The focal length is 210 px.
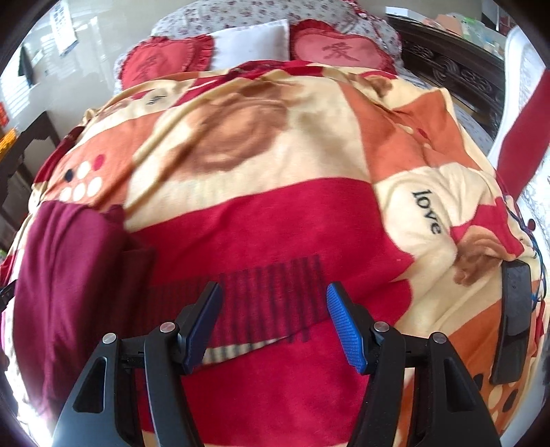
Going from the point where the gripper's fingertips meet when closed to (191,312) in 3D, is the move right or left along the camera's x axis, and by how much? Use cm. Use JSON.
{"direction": "left", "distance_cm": 3.9}

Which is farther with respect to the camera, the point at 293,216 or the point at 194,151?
the point at 194,151

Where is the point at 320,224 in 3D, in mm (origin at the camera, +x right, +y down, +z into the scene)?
(36, -6, 167)

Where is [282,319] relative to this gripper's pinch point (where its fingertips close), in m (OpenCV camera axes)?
(0.004, 0.023, 0.003)

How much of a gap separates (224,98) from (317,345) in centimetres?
28.9

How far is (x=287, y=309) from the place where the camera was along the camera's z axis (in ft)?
0.45

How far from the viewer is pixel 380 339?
0.217 feet

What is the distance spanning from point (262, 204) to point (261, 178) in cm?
2.7

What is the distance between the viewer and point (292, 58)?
58.9cm

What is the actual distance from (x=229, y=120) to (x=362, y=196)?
0.535ft

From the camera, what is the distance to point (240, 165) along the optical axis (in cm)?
19.7

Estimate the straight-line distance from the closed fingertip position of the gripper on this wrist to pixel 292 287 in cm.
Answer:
2.0

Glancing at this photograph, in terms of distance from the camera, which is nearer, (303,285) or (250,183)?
(303,285)

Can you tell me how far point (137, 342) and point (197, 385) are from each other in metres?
0.08

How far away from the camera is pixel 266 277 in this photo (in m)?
0.15

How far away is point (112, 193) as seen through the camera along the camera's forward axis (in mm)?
215

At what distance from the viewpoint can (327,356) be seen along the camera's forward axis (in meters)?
0.12

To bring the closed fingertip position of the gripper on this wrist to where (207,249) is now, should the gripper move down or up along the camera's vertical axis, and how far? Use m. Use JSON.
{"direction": "up", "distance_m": 0.022}

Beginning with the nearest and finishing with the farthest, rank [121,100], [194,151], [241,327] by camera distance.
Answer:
[241,327]
[194,151]
[121,100]

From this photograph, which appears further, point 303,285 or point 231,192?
point 231,192

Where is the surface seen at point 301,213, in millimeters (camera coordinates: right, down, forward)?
(21, -15, 172)

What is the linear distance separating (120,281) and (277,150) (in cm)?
18.3

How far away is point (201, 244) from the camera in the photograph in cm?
16.8

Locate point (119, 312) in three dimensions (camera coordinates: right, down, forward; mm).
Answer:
(-120, 62, 121)

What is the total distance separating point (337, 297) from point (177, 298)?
4.71 inches

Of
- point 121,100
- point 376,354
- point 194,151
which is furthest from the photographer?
point 121,100

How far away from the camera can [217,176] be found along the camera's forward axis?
0.20 m
